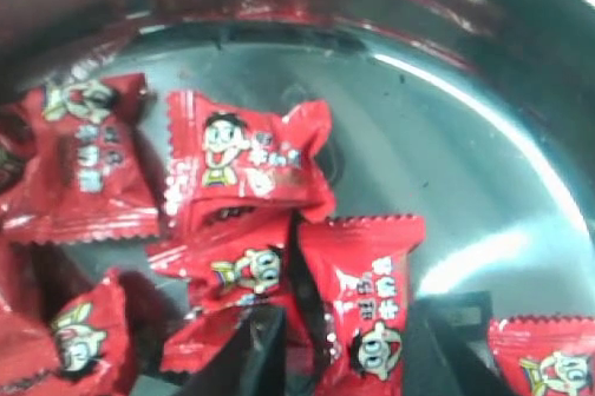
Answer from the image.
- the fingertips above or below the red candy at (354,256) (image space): below
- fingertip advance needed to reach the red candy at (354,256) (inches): 0.4
